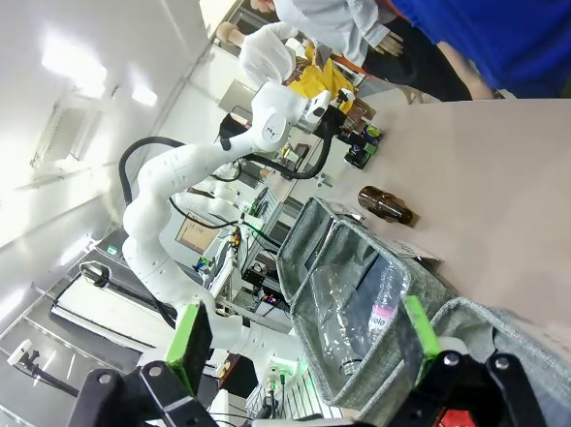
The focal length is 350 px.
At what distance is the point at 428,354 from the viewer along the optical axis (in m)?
0.10

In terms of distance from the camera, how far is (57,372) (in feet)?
8.90

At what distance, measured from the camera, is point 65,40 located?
2.02 metres

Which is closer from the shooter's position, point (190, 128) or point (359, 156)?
point (359, 156)

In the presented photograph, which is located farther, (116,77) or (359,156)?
(116,77)

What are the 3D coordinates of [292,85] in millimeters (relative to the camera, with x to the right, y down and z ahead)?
(46, -916, 2406)

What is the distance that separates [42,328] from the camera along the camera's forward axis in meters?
3.00

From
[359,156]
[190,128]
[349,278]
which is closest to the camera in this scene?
[349,278]

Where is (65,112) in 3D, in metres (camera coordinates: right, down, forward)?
(-1.922, -0.878, 2.563)

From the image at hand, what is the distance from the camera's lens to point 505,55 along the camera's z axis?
0.44 metres

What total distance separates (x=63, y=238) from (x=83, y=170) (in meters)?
0.98

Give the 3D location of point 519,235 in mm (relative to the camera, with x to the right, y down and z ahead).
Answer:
(294, 28, 375)

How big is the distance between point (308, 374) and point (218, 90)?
5.29 meters

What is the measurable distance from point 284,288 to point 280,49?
80.96 inches

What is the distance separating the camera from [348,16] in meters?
1.07

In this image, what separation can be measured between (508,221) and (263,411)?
900 mm

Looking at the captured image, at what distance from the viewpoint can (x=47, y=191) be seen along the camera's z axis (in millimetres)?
2856

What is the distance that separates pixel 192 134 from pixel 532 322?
5634 mm

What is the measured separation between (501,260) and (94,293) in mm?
4293

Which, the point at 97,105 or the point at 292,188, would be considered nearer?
the point at 292,188

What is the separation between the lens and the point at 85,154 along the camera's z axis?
3359 mm

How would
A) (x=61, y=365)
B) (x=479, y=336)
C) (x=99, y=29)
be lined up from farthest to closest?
(x=61, y=365) > (x=99, y=29) > (x=479, y=336)

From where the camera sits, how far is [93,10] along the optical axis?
2.13 m
